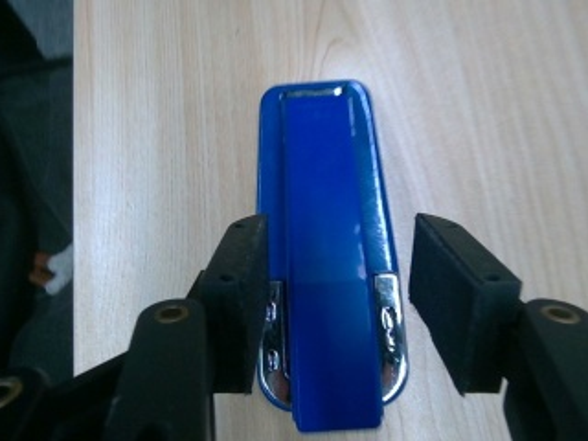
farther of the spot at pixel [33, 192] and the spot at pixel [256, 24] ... The spot at pixel [33, 192]
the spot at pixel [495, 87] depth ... 17.7 centimeters
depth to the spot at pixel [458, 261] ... 7.8 centimeters
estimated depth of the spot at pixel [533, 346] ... 6.2 centimeters
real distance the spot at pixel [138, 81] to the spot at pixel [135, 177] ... 4.7 centimeters
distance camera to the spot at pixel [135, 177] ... 17.8 centimeters
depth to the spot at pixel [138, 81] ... 18.9 centimeters
